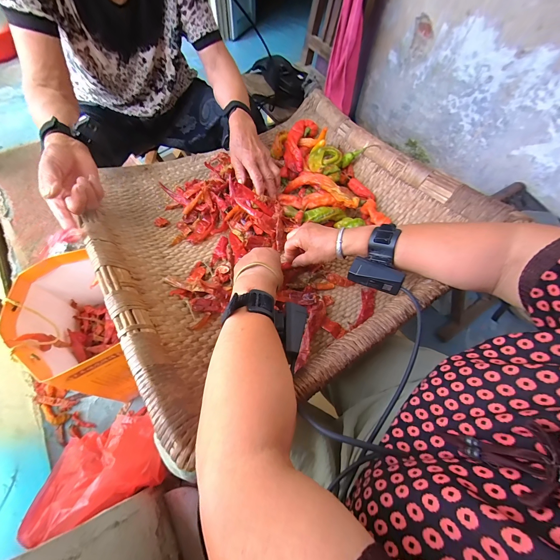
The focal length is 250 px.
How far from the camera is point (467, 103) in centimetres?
74.2

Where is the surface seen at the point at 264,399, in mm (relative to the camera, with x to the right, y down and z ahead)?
(-12, 94, 200)

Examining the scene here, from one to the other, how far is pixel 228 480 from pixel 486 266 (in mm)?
336

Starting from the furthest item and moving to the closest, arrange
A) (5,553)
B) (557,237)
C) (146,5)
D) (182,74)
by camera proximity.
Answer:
(182,74)
(146,5)
(5,553)
(557,237)

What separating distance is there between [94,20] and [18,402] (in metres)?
0.88

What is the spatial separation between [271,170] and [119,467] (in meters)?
0.64

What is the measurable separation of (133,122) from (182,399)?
0.79 m

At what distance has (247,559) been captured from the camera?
13.1 cm

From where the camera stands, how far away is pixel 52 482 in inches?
20.89

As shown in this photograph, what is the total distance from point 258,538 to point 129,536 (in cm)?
44.8

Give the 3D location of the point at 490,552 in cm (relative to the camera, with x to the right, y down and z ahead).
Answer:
(11.4, 14.7, 13.8)

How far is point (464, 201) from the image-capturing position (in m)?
0.43

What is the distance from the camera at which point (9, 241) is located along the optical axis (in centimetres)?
91.9

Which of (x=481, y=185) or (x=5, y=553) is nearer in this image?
(x=5, y=553)

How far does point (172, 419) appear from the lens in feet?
0.77

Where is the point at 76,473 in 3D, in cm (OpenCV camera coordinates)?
(-41.1, 39.0, 51.3)

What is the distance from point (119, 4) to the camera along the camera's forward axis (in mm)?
516

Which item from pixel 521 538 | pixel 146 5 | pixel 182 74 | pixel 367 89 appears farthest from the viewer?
pixel 367 89

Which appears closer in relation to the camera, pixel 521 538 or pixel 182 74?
pixel 521 538

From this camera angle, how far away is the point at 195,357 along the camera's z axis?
0.33m

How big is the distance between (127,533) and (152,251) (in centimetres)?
45.7

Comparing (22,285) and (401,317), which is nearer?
(401,317)

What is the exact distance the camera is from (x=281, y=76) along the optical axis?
2.930 ft
